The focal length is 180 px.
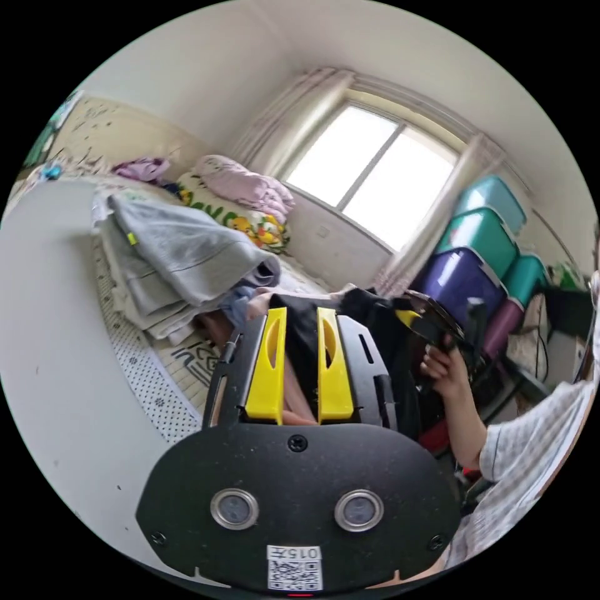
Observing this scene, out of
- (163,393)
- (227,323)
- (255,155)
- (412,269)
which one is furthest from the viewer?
(255,155)

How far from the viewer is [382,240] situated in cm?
133.1

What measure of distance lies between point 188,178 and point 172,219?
1285 millimetres

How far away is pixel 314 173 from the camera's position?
5.147ft

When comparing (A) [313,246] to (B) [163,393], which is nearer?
(B) [163,393]

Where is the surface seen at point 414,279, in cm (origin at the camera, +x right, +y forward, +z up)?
(78.5, 107.9, 18.2)

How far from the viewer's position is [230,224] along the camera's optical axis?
0.925 meters

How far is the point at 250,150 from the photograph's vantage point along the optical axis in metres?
1.366

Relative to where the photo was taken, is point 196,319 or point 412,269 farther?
point 412,269

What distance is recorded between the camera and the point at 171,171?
3.588ft

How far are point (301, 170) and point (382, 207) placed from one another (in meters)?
0.968

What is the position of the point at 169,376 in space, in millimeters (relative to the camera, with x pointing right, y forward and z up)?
(-169, 174, -91)

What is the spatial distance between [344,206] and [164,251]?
67.31 inches

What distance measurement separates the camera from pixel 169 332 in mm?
200

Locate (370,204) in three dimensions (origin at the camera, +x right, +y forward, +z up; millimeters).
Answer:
(665, 1464, 970)

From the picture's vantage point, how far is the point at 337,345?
0.090 metres

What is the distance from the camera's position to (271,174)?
1.459m

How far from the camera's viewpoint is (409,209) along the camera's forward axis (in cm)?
134.9

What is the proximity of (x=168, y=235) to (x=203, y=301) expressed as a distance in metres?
0.155

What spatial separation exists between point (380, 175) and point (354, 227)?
708 millimetres

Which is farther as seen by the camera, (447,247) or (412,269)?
(412,269)

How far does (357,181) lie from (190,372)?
1.943 m

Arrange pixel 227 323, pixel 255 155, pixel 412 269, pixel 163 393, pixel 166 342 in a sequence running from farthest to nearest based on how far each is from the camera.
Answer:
pixel 255 155
pixel 412 269
pixel 227 323
pixel 166 342
pixel 163 393
